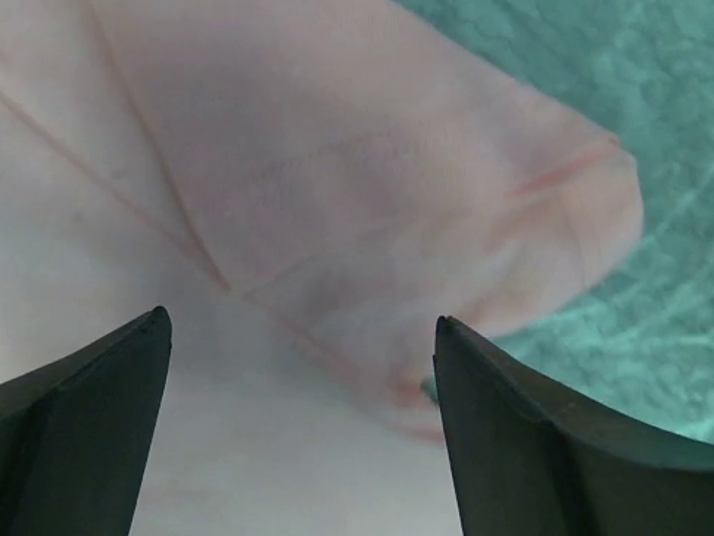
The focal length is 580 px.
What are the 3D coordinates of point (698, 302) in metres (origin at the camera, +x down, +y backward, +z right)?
(0.014, -0.239, 0.137)

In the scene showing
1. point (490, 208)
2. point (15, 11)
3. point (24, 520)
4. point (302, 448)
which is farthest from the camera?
point (302, 448)

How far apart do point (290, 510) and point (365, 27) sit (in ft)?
0.583

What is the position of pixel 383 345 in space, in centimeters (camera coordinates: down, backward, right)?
(2.7, -20.2, 0.9)

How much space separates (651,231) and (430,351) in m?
0.091

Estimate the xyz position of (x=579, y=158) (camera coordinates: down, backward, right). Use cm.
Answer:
(-3.6, -19.0, 7.2)

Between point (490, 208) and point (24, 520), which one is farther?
point (490, 208)

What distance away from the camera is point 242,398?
7.67 inches

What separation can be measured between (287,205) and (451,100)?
0.185 feet

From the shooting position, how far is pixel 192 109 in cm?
14.8

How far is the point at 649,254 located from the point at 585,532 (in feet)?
0.584

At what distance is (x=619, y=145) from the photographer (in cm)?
19.3

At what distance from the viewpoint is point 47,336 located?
0.164 m

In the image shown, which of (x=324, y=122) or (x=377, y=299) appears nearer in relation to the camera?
(x=324, y=122)

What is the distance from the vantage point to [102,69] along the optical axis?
0.451 feet

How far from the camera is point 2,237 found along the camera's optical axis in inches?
5.84

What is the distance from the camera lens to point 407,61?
0.159 m

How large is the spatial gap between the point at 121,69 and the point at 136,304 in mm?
67

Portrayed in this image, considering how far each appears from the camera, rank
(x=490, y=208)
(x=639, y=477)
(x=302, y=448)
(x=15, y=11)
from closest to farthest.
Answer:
(x=639, y=477) < (x=15, y=11) < (x=490, y=208) < (x=302, y=448)

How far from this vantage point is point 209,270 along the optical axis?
0.558 ft

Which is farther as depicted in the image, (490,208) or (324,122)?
(490,208)

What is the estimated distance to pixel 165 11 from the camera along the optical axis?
0.136 m

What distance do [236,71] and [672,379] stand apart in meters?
0.223
